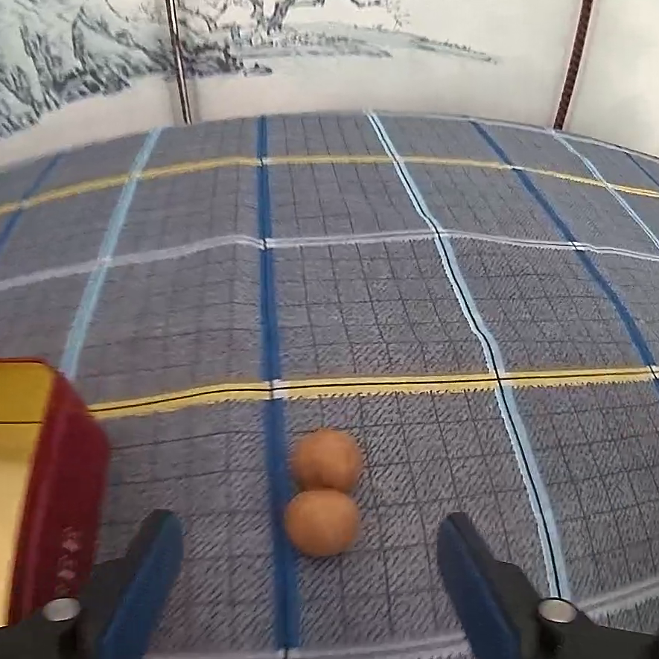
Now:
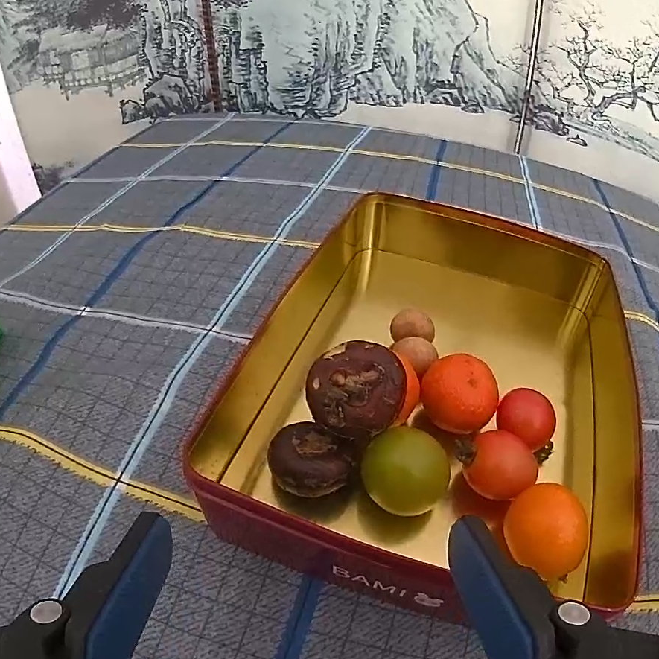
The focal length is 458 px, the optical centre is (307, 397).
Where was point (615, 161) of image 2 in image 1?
[316, 77]
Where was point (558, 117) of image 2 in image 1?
[223, 52]
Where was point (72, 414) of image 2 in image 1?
out of view
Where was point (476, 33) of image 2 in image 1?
out of view
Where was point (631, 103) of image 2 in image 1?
out of view
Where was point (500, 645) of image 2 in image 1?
on the gripper
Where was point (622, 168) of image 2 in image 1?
[328, 82]
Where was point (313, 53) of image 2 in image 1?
out of view
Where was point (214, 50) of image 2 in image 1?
out of view
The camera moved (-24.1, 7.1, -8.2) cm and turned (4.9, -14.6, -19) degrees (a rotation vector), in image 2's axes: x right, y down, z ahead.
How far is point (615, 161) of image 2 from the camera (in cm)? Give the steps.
In image 1: (316, 77)
Lens distortion: too large to triangulate
Depth by eye ≈ 52.5 cm
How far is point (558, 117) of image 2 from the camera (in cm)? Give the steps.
In image 1: (223, 52)
Lens distortion: too large to triangulate
Depth by eye ≈ 52.2 cm
